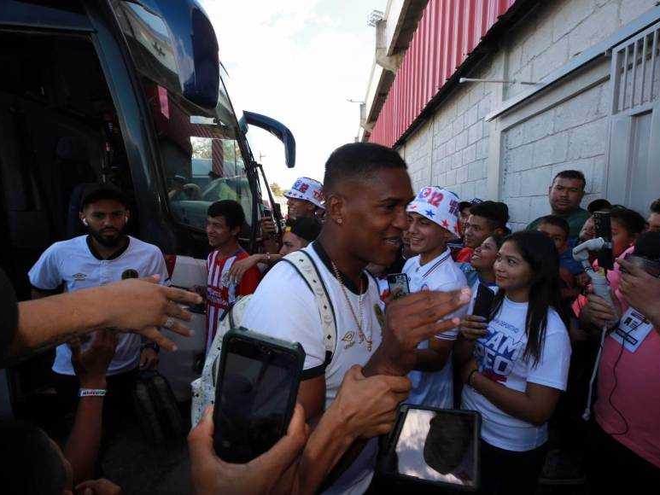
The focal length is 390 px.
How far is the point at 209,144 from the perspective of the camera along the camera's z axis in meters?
3.79

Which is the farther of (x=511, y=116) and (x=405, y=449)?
(x=511, y=116)

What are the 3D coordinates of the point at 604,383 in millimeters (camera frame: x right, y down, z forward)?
(1341, 664, 1891)

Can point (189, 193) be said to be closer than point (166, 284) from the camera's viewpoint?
No

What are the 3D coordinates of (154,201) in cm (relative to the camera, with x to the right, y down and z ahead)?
(-126, -33, 281)

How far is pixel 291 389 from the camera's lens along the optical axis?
750 millimetres

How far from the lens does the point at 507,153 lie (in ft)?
16.7

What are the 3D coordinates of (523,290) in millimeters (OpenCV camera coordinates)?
(1013, 225, 2031)

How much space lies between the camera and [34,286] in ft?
8.12

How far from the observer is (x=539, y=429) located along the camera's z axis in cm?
195

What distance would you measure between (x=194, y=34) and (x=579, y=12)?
3388 mm

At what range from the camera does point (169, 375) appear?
2861mm

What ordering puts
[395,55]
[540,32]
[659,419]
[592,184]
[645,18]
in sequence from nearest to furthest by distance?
[659,419]
[645,18]
[592,184]
[540,32]
[395,55]

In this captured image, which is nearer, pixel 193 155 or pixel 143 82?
pixel 143 82

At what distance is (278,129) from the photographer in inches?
221

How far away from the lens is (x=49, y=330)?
2.93 ft

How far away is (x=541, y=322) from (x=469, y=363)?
44 centimetres

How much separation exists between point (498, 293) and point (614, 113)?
79.1 inches

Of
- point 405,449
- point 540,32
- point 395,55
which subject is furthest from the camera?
point 395,55

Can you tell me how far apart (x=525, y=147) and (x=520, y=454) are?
3726 mm

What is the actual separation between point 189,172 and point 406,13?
30.0ft

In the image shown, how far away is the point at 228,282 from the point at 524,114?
381 cm

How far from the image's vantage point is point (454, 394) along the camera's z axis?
2825 mm
